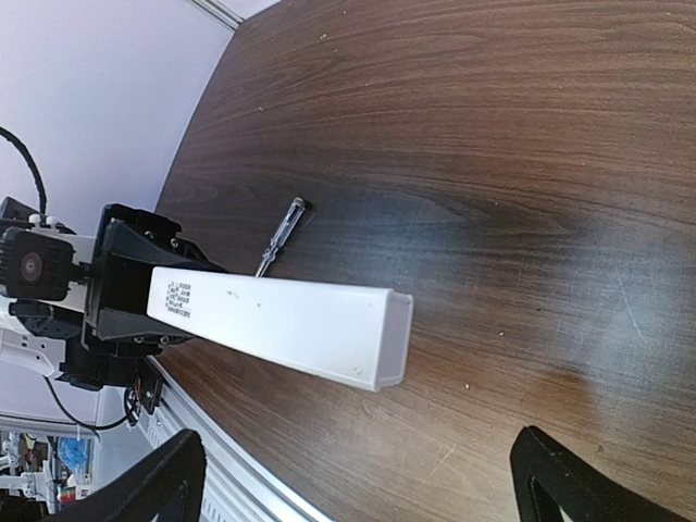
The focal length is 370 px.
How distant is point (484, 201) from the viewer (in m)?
0.261

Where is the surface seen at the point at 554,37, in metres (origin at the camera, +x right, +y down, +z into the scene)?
(0.176, -0.194, 0.251)

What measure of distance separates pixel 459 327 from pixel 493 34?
0.895 feet

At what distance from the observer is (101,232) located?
20.7 cm

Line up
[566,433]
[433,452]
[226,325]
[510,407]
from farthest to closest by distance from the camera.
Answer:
[433,452]
[510,407]
[566,433]
[226,325]

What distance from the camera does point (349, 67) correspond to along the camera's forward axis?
40.2 centimetres

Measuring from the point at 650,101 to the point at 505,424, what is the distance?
25.4 centimetres

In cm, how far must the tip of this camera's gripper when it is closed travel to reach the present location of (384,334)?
3.5

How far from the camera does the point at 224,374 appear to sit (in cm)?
39.3

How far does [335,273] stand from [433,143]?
0.144m

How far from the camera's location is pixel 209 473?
1.207 ft

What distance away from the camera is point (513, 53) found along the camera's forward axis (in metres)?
0.273

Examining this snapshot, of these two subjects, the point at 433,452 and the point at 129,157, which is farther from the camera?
the point at 129,157

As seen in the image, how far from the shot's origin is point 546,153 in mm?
238

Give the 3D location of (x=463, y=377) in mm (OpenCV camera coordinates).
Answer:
(75, 81, 236)

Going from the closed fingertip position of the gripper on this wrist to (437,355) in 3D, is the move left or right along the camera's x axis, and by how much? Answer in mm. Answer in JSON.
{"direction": "right", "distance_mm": 58}

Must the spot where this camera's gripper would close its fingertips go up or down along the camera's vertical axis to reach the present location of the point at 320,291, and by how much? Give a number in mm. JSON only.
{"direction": "up", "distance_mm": 44}

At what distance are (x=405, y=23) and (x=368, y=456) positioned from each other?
1.455ft

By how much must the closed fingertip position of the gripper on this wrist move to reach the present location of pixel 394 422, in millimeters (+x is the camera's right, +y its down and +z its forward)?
(29, 68, 166)

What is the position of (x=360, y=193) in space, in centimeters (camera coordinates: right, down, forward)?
(0.7, -6.0, 33.7)

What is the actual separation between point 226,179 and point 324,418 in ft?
1.175

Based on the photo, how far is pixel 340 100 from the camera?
393 millimetres

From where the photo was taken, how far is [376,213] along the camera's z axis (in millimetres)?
319

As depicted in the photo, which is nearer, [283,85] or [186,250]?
[186,250]

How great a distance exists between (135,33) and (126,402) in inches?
29.07

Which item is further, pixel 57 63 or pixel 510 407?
pixel 57 63

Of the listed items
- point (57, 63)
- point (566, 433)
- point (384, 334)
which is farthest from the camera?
point (57, 63)
